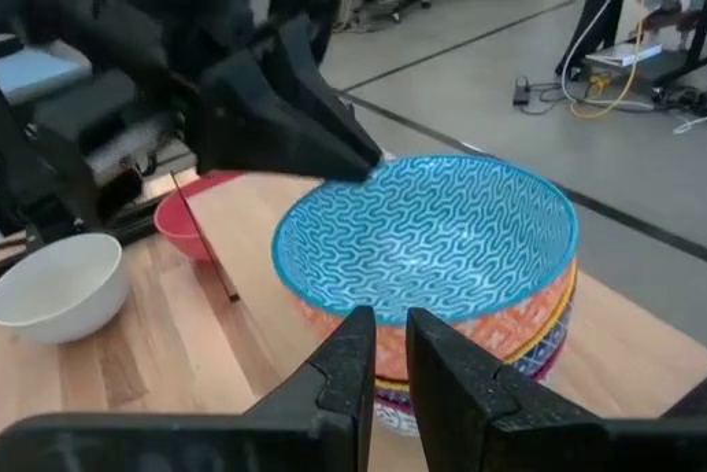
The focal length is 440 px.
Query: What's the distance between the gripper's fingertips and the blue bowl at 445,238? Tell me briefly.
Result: 123mm from the fingertips.
